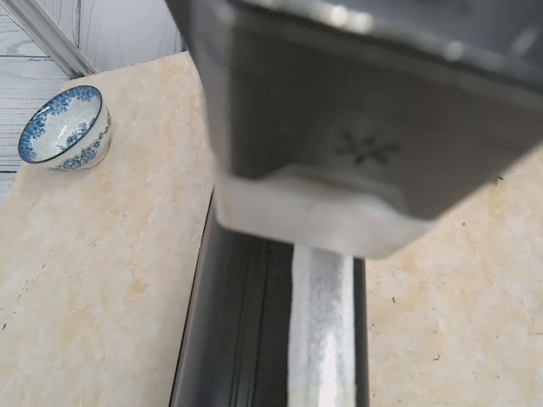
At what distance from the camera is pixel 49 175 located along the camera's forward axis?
54.9 cm

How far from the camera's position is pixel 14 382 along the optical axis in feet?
1.278

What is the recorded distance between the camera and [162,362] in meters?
0.344

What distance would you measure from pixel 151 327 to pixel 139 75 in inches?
15.11

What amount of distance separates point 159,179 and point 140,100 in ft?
0.516

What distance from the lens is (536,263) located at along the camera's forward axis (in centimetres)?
28.1

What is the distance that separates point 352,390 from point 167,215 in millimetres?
378

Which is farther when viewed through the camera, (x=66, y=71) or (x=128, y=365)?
(x=66, y=71)

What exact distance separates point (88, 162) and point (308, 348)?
49.9cm

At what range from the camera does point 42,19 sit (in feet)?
2.065

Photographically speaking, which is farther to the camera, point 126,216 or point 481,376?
point 126,216

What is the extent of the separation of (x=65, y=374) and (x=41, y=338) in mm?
55

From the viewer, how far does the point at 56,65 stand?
2.249ft

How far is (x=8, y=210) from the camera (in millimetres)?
538

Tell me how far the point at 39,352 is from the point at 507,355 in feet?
1.352

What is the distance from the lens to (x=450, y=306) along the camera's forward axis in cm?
28.7

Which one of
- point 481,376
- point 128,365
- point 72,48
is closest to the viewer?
point 481,376

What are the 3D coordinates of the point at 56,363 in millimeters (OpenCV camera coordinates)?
(-198, 141, 384)

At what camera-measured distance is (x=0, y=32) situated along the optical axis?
24.31 inches

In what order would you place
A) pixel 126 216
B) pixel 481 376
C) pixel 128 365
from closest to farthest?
pixel 481 376 < pixel 128 365 < pixel 126 216

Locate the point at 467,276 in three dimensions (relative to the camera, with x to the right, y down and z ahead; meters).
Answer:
(0.154, 0.054, 0.294)

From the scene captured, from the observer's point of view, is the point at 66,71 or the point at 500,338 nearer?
the point at 500,338

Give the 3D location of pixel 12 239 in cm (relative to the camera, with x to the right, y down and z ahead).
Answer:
(-30.8, 4.3, 50.4)
